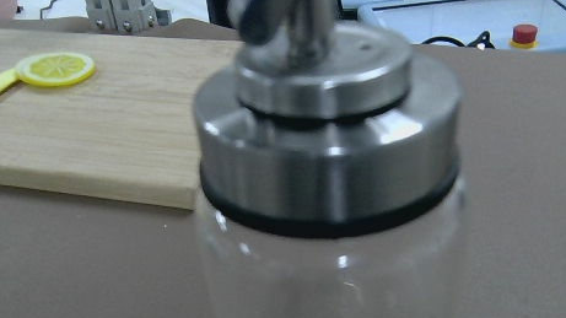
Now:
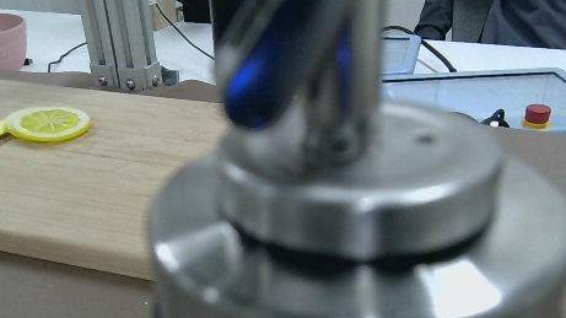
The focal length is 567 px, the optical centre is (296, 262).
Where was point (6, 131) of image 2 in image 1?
[18, 79]
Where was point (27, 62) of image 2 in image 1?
[19, 9]
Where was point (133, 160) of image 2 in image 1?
[139, 99]
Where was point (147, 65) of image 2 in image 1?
[142, 6]
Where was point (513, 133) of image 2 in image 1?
[497, 54]
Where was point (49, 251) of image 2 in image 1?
[74, 185]
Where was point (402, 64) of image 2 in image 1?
out of view
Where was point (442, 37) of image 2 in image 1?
out of view
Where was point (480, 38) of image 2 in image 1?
out of view
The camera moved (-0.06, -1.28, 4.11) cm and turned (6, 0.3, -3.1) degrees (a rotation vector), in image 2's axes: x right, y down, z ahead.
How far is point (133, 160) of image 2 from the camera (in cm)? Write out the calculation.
In image 1: (139, 99)
Lens distortion: small
Corrected for the turn = (139, 99) rotated by (-6, -0.3, 3.1) degrees = (147, 153)
Parallax in x = 147 - 133 = 14 px
Pixels from centre = 147 - 296 = -149 px
Depth = (focal length * move right - pixels from centre * move ahead) / parallax = (567 * (-0.06) - (-149) * 4.11) / 14 = (-34.02 - (-612.39)) / 14 = 578.37 / 14 = 41.3 cm
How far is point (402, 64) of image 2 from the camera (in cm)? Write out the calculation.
In image 1: out of view, so can't triangulate
Estimated depth: about 90.2 cm
